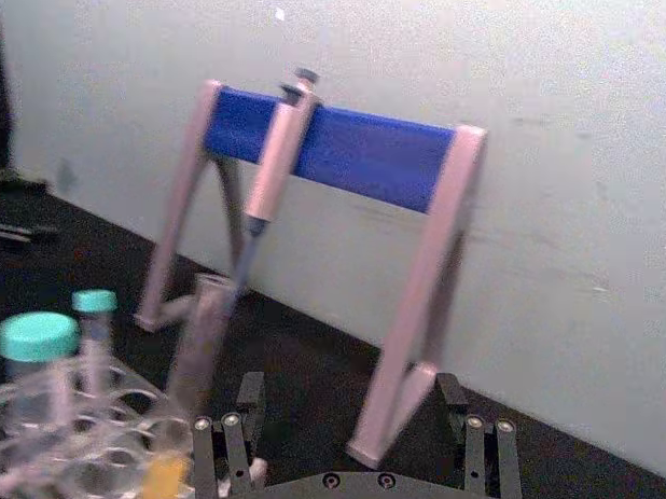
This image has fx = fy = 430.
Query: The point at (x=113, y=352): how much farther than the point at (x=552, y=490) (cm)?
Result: The point at (x=113, y=352) sits 7.2 cm further back.
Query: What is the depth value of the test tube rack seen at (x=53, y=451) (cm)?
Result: Roughly 25.3 cm.
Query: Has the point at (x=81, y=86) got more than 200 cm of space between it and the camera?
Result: No
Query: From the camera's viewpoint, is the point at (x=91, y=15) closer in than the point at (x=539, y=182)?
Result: No
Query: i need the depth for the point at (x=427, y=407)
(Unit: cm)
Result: Estimated at 42.9 cm.
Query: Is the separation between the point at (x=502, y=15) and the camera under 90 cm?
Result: Yes
